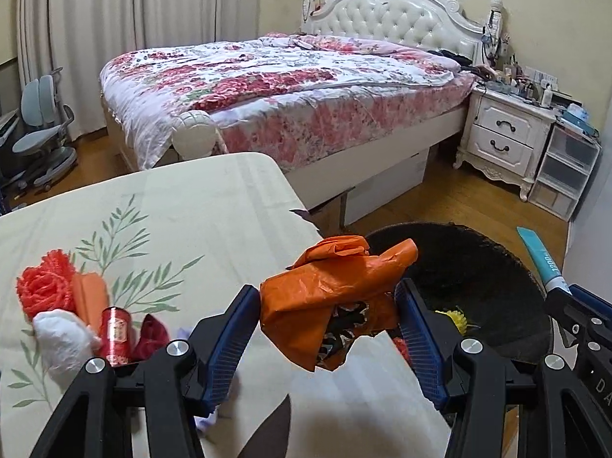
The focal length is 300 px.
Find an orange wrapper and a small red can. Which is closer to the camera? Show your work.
Orange wrapper: pixel (334, 297), depth ≈ 10.0 cm
Small red can: pixel (117, 321), depth ≈ 14.8 cm
Compare the depths: 10.0 < 14.8
Closer: orange wrapper
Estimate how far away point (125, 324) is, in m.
0.152
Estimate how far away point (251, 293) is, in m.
0.104
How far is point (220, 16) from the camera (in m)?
2.410
